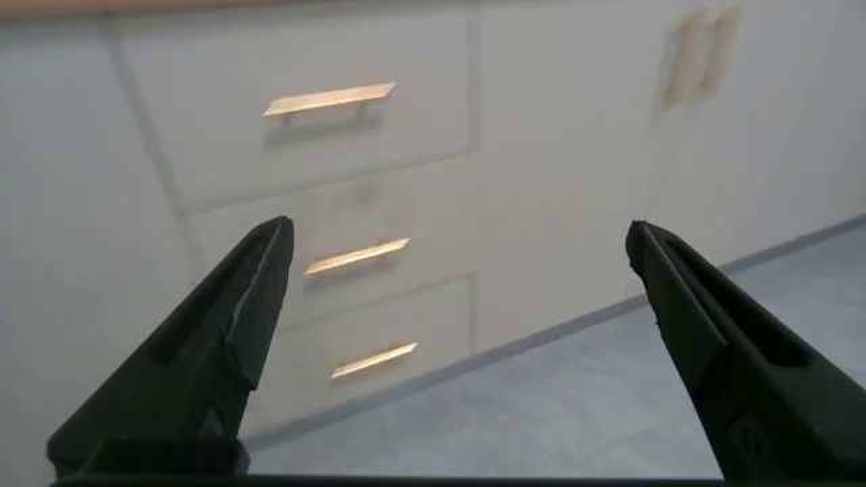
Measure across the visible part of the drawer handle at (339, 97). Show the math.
Actual size ≈ 15.3 cm
Opposite edges: (268, 108), (392, 90)
Size in pixels = √((392 − 268)² + (108 − 90)²) = 125 px
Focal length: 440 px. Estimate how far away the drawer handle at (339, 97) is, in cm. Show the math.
Depth = focal length × actual size ÷ size in pixels = 440 × 15.3 ÷ 125 = 53.9 cm
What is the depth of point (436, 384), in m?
0.917
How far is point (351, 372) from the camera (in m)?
0.780
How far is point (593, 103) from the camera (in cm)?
71.2
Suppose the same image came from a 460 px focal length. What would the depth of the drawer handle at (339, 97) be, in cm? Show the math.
Depth = focal length × actual size ÷ size in pixels = 460 × 15.3 ÷ 125 = 56.3 cm
